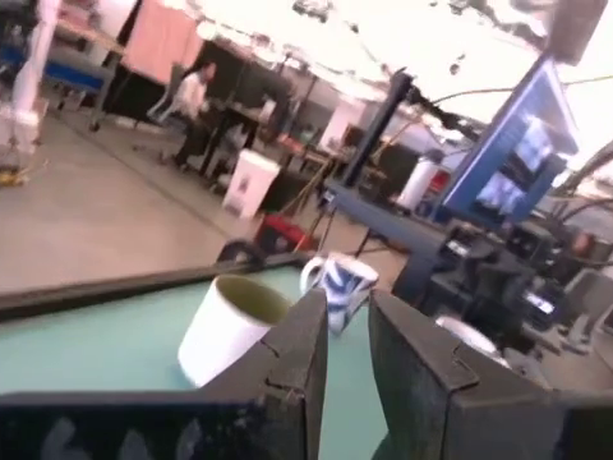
Q1. Which is closer to where the photo was taken from, the surface at (181, 100) or the surface at (190, 332)?
A1. the surface at (190, 332)

Q2. Which is closer to where the photo was taken from, the surface at (400, 244) or the surface at (174, 173)?
A2. the surface at (400, 244)

Q3. Which is closer to where the photo was taken from, the surface at (211, 38) or the surface at (185, 217)?
A3. the surface at (185, 217)

